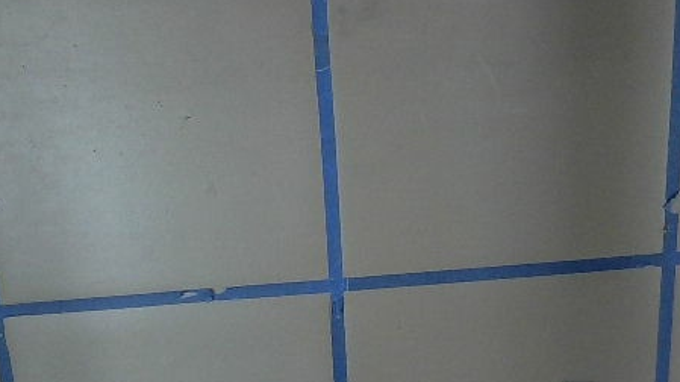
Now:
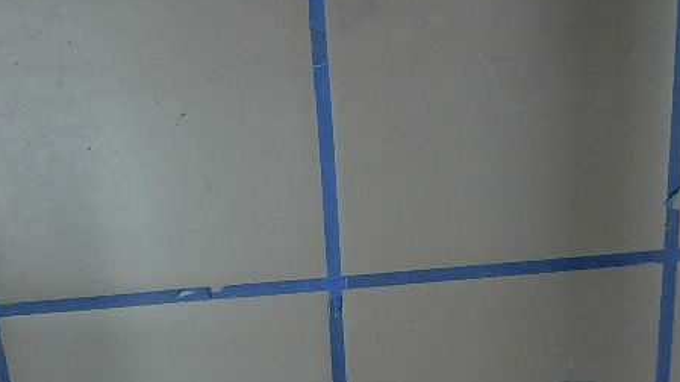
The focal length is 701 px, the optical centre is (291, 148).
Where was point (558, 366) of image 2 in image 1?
[557, 367]
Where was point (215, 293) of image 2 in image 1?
[218, 294]
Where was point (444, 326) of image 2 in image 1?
[445, 328]
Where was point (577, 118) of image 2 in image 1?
[576, 122]
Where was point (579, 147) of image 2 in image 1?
[578, 151]
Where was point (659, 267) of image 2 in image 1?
[658, 270]
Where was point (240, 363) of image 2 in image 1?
[242, 364]
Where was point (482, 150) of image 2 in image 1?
[482, 154]
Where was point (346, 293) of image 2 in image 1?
[347, 295]
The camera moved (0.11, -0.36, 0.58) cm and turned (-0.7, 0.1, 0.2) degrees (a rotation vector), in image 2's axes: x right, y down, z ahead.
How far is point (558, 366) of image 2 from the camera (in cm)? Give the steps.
Same point in image 1: (557, 367)
Lens distortion: small
Without the rotation = (557, 367) rotated by (0.7, -0.1, -0.2) degrees = (555, 357)
Shift in y = 357 - 366 = -9 px, too small to triangulate
Estimated depth ≈ 52.0 cm
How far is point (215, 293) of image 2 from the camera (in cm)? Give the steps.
Same point in image 1: (218, 294)
Lens distortion: small
Without the rotation = (218, 294) rotated by (0.7, -0.1, -0.2) degrees = (217, 285)
Shift in y = 285 - 293 = -8 px, too small to triangulate
Estimated depth ≈ 50.0 cm
